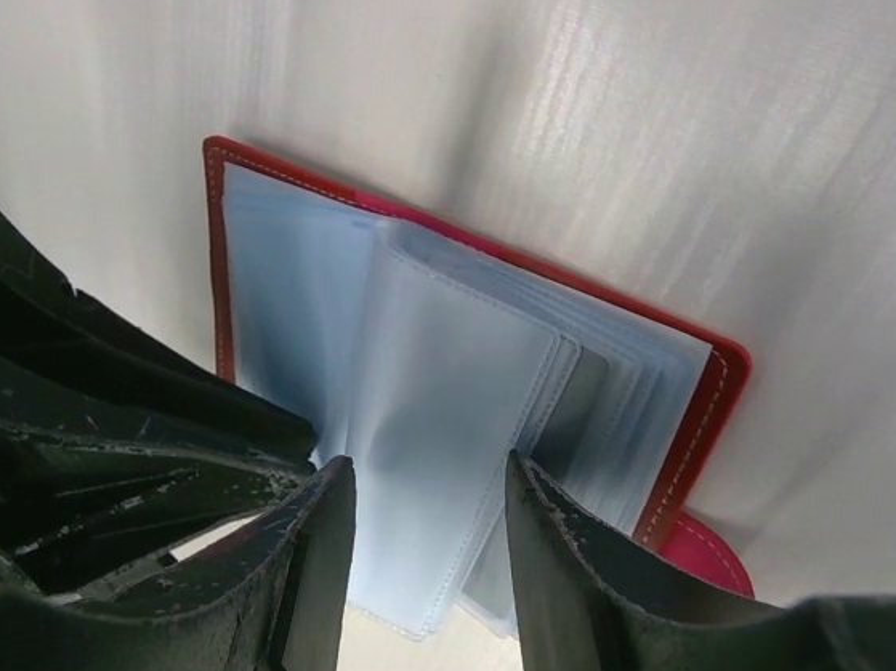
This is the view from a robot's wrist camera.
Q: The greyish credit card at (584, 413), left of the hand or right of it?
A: Right
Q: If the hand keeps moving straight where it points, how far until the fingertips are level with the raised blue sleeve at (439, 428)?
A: 1.3 centimetres
